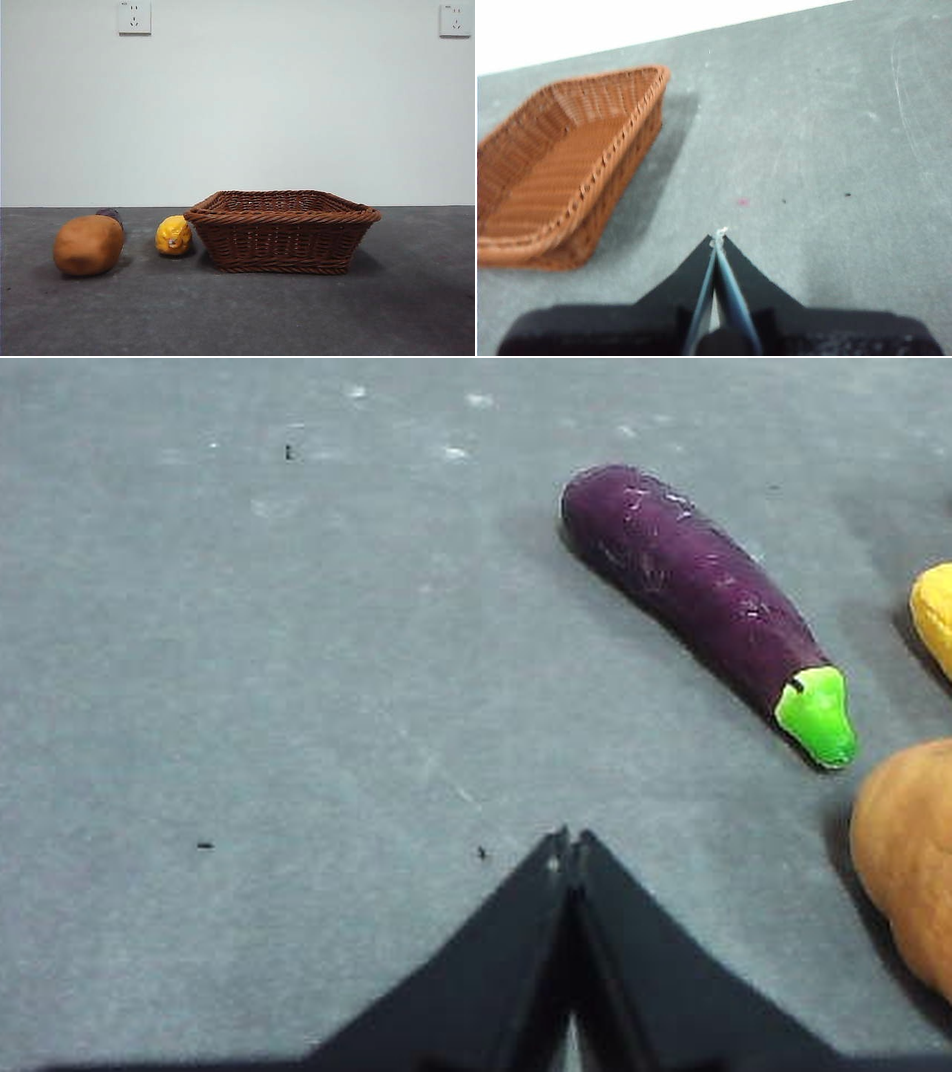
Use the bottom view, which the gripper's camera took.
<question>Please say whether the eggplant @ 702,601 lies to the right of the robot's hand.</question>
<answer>yep</answer>
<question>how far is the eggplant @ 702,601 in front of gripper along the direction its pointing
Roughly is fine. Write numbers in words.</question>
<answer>twenty-two centimetres</answer>
